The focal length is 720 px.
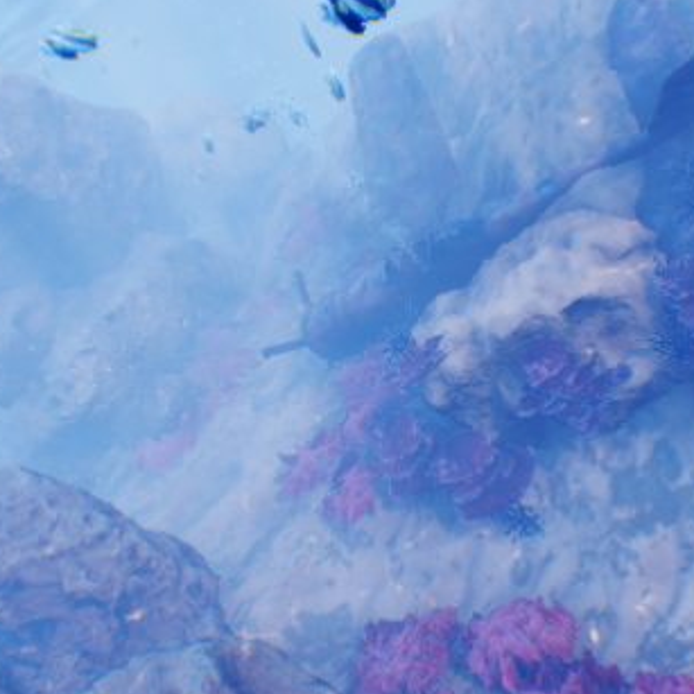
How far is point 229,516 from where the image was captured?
15060mm

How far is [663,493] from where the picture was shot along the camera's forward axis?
9.17m

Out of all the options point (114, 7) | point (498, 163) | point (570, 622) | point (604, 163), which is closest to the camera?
point (570, 622)

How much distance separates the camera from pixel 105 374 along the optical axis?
19.7 metres

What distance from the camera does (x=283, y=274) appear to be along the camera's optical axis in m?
23.5

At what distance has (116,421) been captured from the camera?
68.4 feet

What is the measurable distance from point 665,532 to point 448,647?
3.16 m

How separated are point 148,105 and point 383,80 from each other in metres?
19.5

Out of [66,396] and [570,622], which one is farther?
[66,396]

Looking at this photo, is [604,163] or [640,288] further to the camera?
[604,163]

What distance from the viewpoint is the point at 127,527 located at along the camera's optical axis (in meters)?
11.7

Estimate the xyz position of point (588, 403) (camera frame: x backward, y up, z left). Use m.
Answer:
(-9.97, -0.80, -3.44)

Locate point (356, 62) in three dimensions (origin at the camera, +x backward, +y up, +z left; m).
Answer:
(-17.63, 6.91, -0.29)

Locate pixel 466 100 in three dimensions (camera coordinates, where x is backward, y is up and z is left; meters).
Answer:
(-17.43, 5.98, -2.97)

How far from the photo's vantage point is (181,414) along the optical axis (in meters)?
19.3

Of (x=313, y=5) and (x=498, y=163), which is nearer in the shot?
(x=498, y=163)

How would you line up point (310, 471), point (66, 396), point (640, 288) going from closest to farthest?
point (640, 288)
point (310, 471)
point (66, 396)

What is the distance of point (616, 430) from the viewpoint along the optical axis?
401 inches

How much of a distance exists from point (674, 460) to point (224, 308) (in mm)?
16587

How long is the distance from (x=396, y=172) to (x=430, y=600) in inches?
376

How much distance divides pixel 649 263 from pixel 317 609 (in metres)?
7.28

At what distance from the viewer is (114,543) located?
11439 mm

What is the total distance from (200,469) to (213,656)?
891cm
